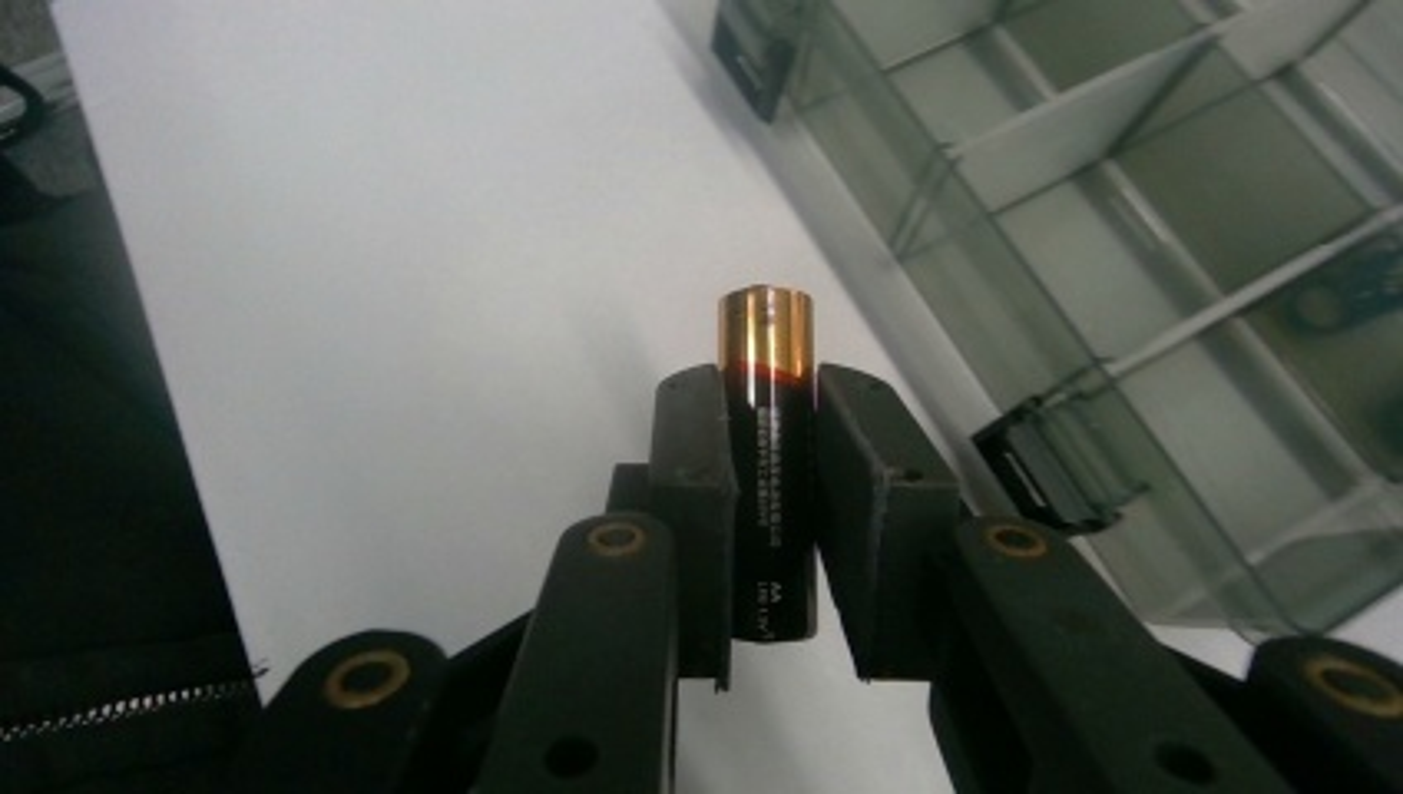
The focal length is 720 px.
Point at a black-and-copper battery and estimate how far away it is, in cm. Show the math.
Pixel: (766, 312)
Opposite edges: (765, 286), (769, 640)
Apparent size = sqrt((769 - 765)^2 + (640 - 286)^2) = 354 px
Real size ≈ 4.4 cm
Depth = focal length * real size / apparent size = 720 * 4.4 / 354 = 8.9 cm
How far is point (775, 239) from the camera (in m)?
0.177
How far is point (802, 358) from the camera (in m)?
0.093
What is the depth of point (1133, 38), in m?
0.157
